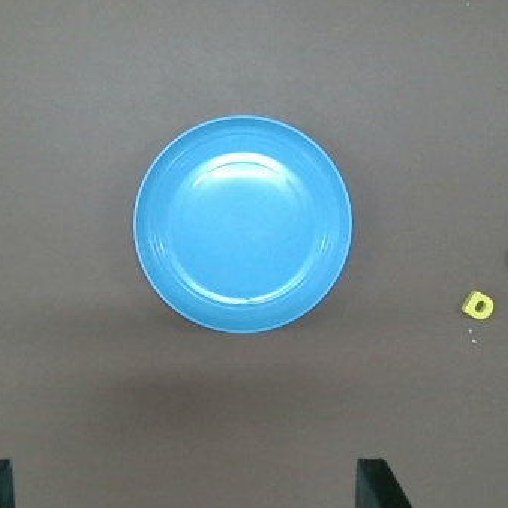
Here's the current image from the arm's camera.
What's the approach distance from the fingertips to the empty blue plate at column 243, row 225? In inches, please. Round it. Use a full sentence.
The approach depth from the fingertips to the empty blue plate at column 243, row 225 is about 15 inches.
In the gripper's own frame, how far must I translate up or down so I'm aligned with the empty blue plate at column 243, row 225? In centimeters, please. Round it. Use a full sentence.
The up/down move of the end effector in its own frame that lines it up with the empty blue plate at column 243, row 225 is 5 centimeters up.
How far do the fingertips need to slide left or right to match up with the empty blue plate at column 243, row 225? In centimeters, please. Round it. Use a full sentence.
The left/right displacement of the empty blue plate at column 243, row 225 relative to the tool tip is 3 centimeters to the right.
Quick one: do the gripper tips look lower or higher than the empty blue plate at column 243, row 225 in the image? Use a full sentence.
In the image, the gripper tips appear lower than the empty blue plate at column 243, row 225.
